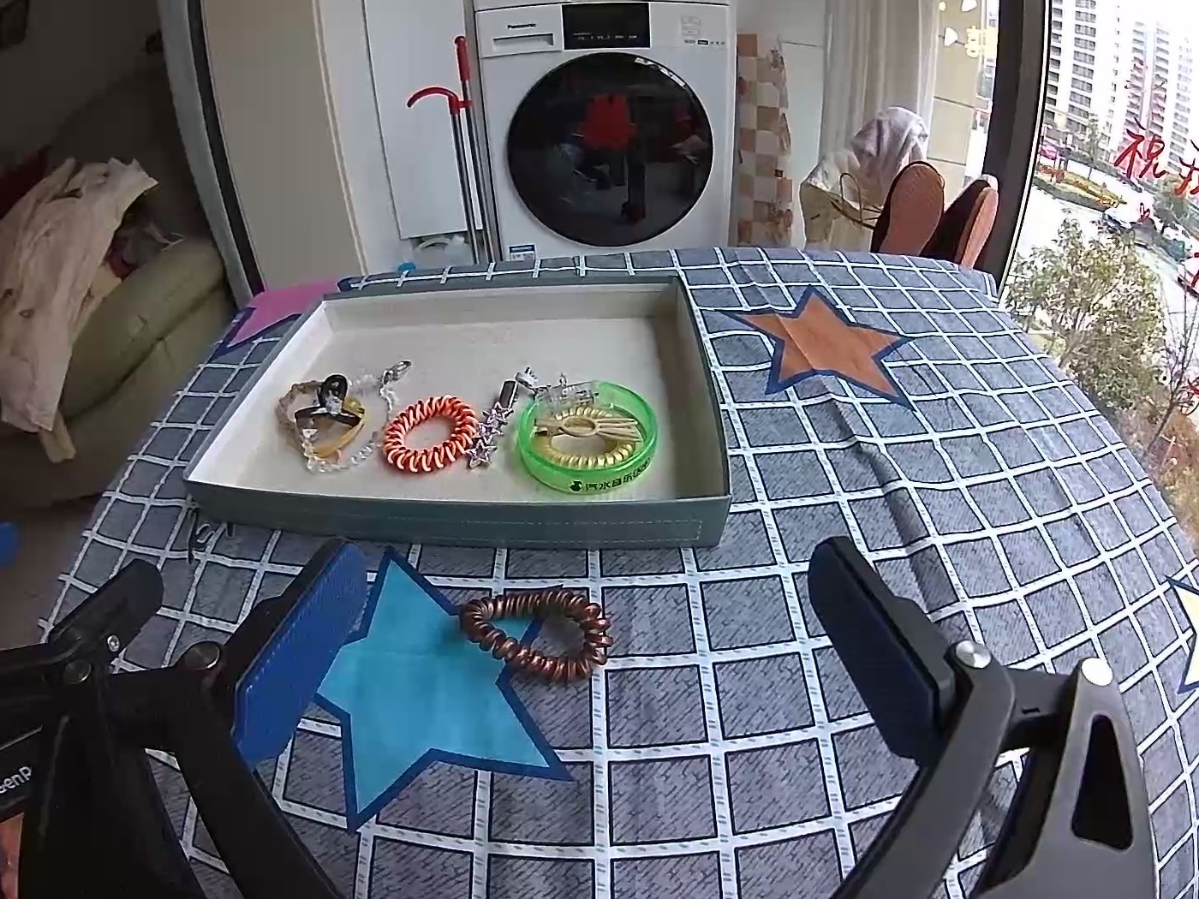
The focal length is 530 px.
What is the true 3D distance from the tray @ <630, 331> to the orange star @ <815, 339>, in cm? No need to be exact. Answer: Approx. 14cm
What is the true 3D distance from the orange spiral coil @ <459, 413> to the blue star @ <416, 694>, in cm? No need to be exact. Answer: Approx. 16cm
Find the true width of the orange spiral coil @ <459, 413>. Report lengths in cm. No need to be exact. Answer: Approx. 6cm
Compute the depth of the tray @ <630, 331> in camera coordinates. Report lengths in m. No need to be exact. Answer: Approx. 0.38m
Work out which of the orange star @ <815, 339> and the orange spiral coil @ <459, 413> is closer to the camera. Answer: The orange spiral coil
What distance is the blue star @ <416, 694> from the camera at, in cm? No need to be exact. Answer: Approx. 18cm
